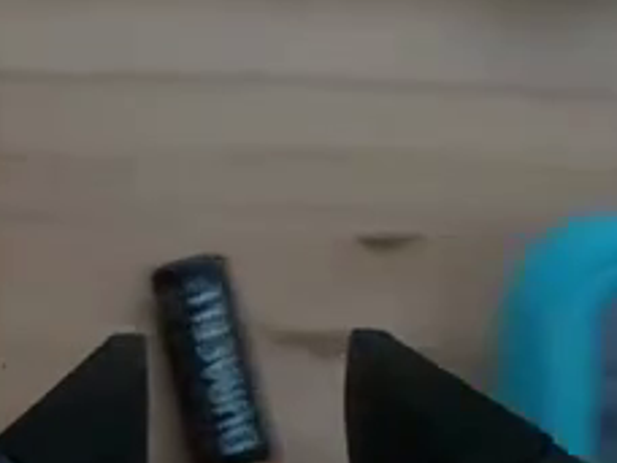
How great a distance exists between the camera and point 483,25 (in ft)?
0.583

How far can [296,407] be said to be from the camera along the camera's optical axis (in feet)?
0.484

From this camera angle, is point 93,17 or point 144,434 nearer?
point 144,434

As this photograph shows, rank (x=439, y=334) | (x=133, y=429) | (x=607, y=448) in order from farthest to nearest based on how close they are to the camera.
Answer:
(x=439, y=334) > (x=607, y=448) > (x=133, y=429)

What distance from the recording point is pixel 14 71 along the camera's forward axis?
0.511 feet

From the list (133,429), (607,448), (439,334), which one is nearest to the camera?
(133,429)

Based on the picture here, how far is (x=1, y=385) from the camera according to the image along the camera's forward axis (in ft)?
0.453

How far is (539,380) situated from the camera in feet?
0.452

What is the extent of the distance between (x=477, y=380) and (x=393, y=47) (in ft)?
0.207

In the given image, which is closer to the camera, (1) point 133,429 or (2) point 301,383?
(1) point 133,429

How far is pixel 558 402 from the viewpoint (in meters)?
0.136

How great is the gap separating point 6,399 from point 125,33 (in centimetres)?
7.1

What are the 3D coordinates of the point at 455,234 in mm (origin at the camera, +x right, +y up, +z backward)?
(25, 0, -163)

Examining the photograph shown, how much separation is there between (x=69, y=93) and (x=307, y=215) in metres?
0.049

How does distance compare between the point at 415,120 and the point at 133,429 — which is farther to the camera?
the point at 415,120

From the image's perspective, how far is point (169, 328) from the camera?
0.143m

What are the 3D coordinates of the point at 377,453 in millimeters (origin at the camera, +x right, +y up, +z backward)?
(6, -22, -92)

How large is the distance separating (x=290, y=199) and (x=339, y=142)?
0.015 m

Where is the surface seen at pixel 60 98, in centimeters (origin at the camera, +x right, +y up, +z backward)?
(-4.5, 2.4, -15.6)

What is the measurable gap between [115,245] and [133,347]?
0.055m

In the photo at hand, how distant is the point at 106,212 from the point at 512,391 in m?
0.071

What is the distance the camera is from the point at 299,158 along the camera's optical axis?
0.161 meters

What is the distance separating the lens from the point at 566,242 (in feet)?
0.461
